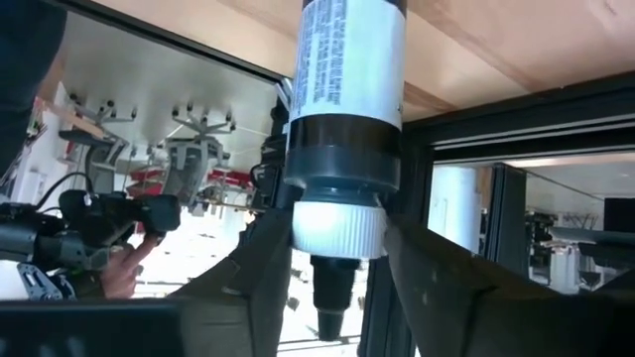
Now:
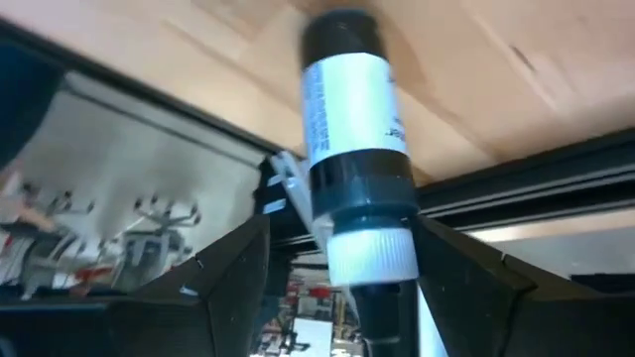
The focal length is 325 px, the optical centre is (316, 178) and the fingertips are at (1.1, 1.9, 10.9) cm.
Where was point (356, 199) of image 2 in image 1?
[326, 170]
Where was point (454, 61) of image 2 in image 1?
out of view
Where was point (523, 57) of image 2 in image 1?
out of view
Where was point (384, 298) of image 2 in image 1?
[341, 274]
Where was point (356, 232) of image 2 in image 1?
[322, 204]
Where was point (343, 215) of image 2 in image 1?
[313, 182]
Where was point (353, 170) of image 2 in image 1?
[329, 136]
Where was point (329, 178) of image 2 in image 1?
[305, 139]
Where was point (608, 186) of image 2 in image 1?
out of view
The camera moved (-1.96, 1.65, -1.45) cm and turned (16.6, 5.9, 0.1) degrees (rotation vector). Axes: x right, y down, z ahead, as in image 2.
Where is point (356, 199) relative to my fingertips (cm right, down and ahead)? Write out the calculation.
In image 1: (326, 170)
Lens distortion: small
With the camera's turn undone = (326, 170) rotated by (-16.6, -5.9, -0.1) degrees = (292, 266)
Parallax in y = 266 − 199 = 67 px
Pixels from centre = 266 − 178 = 88 px
Depth = (focal length × move down − pixels from centre × move ahead) ÷ parallax = (325 × 1.65 − 88 × (-1.45)) ÷ 67 = (536.25 − (-127.6)) ÷ 67 = 663.85 ÷ 67 = 9.9 cm
Right of the camera = (x − centre x) × depth ÷ focal length = (356 − 316) × 9.9 ÷ 325 = 1.2 cm
Down from the camera = (y − centre y) × depth ÷ focal length = (199 − 178) × 9.9 ÷ 325 = 0.6 cm
Offset = (right, down, depth) − fingertips = (1.2, 0.6, 9.9) − (1.1, 1.9, 10.9) = (0.1, -1.3, -1.0) cm
If I closed now, would that point be between the fingertips? maybe
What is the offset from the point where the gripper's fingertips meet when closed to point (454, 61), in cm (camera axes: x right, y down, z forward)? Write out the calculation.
In image 1: out of view, so can't triangulate
Depth ≈ 14.1 cm
Right of the camera = (x − centre x) × depth ÷ focal length = (454 − 316) × 14.1 ÷ 325 = 6.0 cm
Down from the camera = (y − centre y) × depth ÷ focal length = (61 − 178) × 14.1 ÷ 325 = -5.1 cm
Offset = (right, down, depth) − fingertips = (6.0, -5.1, 14.1) − (1.1, 1.9, 10.9) = (4.9, -7.0, 3.2) cm
If I closed now, would that point be between the fingertips? no
